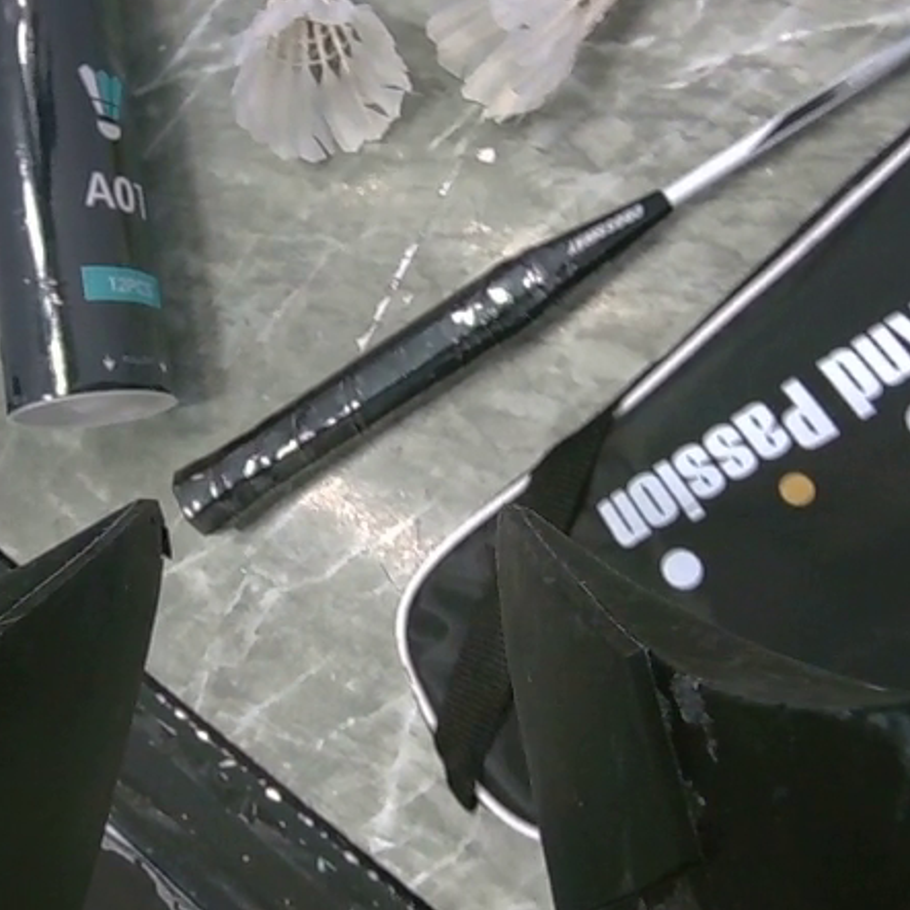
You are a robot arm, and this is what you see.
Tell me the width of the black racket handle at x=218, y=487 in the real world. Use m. It's about 0.023 meters across.
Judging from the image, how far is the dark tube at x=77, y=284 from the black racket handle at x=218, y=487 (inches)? That's roughly 3.7 inches.
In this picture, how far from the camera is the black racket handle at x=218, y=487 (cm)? Roughly 31.0 centimeters.
